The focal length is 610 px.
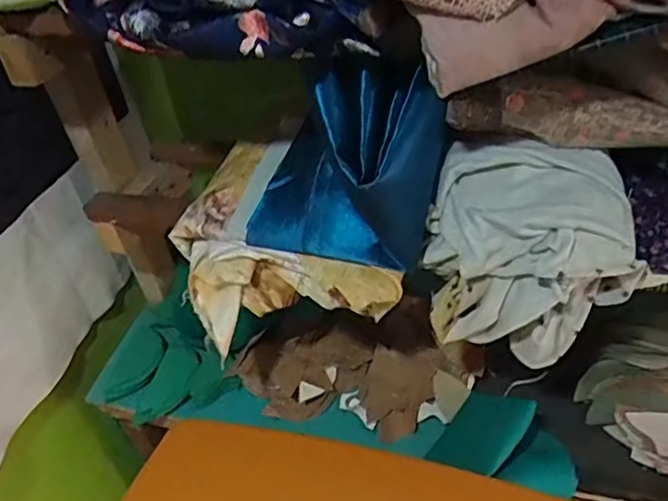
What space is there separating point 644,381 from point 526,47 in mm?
451

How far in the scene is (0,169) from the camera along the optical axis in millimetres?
739

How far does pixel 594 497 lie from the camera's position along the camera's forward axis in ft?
2.22

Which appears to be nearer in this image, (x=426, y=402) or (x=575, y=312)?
(x=575, y=312)

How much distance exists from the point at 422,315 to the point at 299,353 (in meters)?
0.18

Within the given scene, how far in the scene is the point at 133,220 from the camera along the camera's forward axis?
80.8cm

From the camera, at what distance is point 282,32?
493 millimetres

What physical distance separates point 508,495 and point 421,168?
1.036ft

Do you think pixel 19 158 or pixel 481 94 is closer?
pixel 481 94

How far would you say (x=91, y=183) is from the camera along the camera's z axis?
0.84 metres

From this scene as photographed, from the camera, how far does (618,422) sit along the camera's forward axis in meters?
0.71

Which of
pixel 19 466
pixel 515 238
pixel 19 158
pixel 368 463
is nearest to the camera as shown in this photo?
pixel 515 238

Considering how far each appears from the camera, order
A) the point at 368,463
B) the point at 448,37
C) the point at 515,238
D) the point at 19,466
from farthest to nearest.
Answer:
the point at 19,466
the point at 368,463
the point at 515,238
the point at 448,37

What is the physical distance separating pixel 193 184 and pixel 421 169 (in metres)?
0.47

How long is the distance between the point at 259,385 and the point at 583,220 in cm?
47.6

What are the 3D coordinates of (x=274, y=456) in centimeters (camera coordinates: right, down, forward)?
(-6.2, 21.4, 63.4)

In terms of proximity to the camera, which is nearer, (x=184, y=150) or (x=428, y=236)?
(x=428, y=236)

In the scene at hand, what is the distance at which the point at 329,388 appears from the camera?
0.81 m

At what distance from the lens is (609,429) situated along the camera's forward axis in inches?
28.22

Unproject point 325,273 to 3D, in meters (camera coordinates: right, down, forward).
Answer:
(-0.009, 0.023, 0.600)

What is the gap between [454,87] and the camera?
0.47m

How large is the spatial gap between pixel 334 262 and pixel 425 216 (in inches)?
3.90

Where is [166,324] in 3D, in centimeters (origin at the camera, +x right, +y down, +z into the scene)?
(-25.8, 11.5, 94.4)
